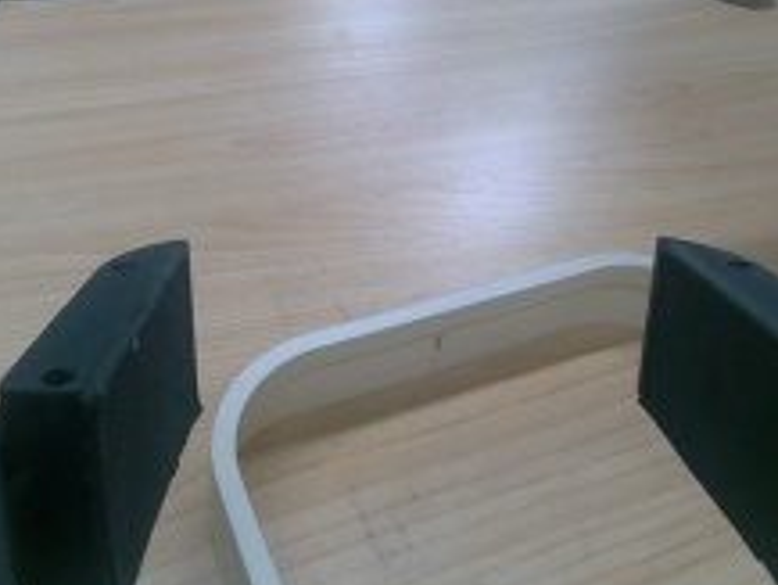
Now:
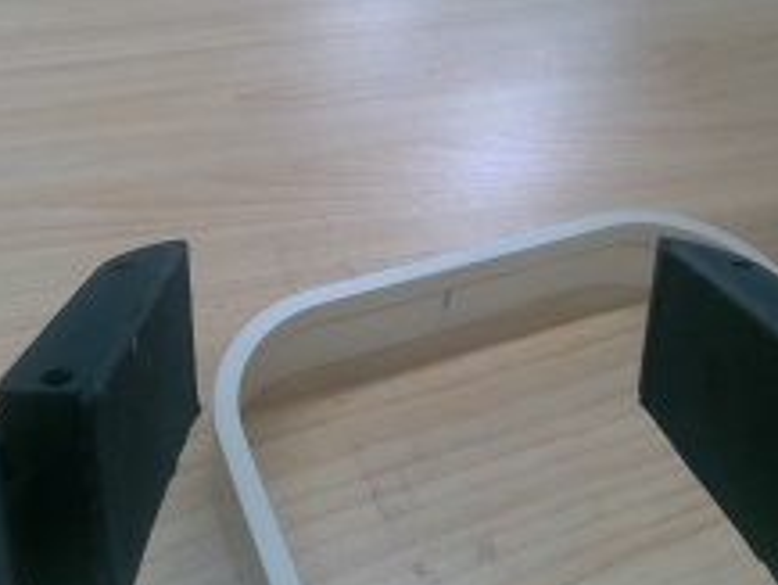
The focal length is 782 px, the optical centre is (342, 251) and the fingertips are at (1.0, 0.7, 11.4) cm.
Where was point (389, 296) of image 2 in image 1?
[384, 338]
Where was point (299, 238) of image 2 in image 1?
[295, 282]
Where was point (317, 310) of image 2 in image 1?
[315, 353]
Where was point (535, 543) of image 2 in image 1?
[527, 582]
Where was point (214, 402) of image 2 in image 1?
[212, 443]
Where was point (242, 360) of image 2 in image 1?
[240, 402]
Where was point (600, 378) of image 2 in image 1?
[590, 417]
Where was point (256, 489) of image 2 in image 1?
[252, 531]
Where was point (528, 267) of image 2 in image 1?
[518, 309]
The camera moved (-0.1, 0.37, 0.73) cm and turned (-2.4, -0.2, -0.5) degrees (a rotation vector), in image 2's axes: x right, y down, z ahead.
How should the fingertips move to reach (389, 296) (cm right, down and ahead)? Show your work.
Same point in image 1: (384, 338)
Lens distortion: small, but the parallax is too slight for a reliable depth
Depth by eye ≈ 22.3 cm
Right of the camera = (x - centre x) * depth / focal length = (389 - 342) * 22.3 / 782 = 1.3 cm
Down from the camera = (y - centre y) * depth / focal length = (296 - 251) * 22.3 / 782 = 1.3 cm
Offset = (right, down, depth) - fingertips = (1.3, 1.3, 22.3) - (1.0, 0.7, 11.4) = (0.3, 0.6, 10.9) cm
If I closed now, would that point be between the fingertips? no
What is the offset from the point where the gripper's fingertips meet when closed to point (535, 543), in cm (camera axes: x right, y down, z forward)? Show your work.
Same point in image 1: (527, 582)
Lens distortion: small
With the camera's turn undone = (527, 582) rotated by (2.4, 0.2, 0.5) degrees = (524, 546)
Shift in x = 524 - 535 = -11 px
Pixels from centre = 524 - 342 = 182 px
Depth = (focal length * move right - pixels from centre * move ahead) / shift = (782 * (-0.1) - 182 * 0.73) / (-11) = (-78.2 - 132.86) / (-11) = -211.06 / (-11) = 19.2 cm
Right of the camera = (x - centre x) * depth / focal length = (535 - 342) * 19.2 / 782 = 4.7 cm
Down from the camera = (y - centre y) * depth / focal length = (543 - 251) * 19.2 / 782 = 7.2 cm
Offset = (right, down, depth) - fingertips = (4.7, 7.2, 19.2) - (1.0, 0.7, 11.4) = (3.7, 6.5, 7.8) cm
If I closed now, would that point be between the fingertips? no
